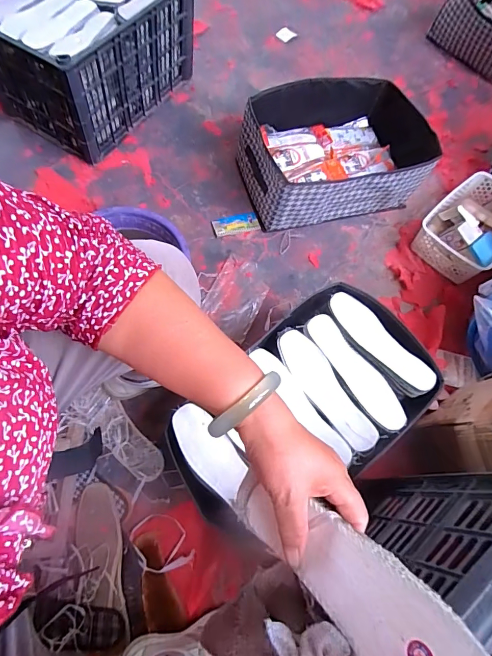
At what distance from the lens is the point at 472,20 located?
135.8 centimetres

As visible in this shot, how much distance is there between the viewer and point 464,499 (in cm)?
48.4

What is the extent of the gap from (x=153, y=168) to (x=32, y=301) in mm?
922

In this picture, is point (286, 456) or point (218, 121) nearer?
point (286, 456)

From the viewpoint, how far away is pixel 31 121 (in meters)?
1.06

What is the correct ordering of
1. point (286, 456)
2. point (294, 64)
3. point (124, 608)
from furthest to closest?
point (294, 64)
point (124, 608)
point (286, 456)

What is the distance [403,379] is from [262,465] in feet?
1.68

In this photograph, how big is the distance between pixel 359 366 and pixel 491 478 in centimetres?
28.4

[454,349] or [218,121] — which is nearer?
[454,349]

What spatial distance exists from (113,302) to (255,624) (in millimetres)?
274

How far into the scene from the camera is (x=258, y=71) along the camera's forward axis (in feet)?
4.15

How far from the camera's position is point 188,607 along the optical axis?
67.8 centimetres

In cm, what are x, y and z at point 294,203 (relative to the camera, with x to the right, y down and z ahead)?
(11.0, -29.2, 90.3)

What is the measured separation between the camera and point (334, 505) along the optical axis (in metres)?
0.30

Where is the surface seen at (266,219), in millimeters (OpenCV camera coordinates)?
(47, -276, 977)

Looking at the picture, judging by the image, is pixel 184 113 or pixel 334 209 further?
pixel 184 113

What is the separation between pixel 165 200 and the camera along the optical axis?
102.5 cm

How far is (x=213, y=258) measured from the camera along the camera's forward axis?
0.95m

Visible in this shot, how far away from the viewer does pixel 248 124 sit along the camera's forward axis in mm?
955

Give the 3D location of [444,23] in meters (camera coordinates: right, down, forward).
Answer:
(0.675, -1.050, 1.366)

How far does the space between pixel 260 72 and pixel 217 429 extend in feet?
4.36

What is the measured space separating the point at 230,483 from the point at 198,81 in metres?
1.26

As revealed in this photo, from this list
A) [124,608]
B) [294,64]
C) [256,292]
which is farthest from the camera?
[294,64]
